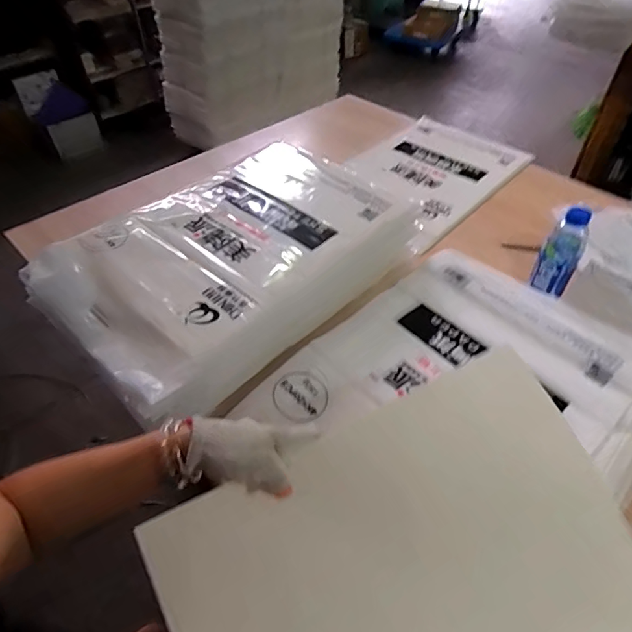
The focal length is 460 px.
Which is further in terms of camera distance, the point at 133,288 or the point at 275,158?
the point at 275,158

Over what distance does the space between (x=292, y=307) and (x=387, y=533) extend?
12.88 inches

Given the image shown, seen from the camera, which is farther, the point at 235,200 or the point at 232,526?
the point at 235,200

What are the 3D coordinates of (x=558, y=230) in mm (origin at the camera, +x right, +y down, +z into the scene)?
(435, -154, 831)

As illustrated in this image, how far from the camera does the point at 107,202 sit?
1172 mm

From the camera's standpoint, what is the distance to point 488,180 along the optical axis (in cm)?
122.5

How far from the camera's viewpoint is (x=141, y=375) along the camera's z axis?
2.004 feet

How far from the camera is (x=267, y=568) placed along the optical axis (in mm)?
539

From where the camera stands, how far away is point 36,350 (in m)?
1.667

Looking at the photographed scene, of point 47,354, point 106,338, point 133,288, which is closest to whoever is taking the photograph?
point 106,338

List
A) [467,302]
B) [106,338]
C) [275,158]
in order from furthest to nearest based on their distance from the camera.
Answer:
[275,158] > [467,302] > [106,338]

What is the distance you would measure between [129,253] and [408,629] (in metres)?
0.637

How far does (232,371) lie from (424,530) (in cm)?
32.5

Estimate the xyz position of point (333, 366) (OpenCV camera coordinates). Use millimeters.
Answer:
(27, 77, 712)

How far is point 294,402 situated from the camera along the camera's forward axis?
678 millimetres

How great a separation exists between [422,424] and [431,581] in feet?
0.568

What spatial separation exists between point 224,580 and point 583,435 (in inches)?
20.05

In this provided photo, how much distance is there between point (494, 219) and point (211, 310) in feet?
2.463

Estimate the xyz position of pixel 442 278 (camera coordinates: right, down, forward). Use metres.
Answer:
(0.229, -0.067, 0.836)

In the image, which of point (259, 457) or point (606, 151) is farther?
point (606, 151)

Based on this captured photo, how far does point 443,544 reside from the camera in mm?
533

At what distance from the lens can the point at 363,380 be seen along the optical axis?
70.2cm

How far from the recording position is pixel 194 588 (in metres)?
0.521
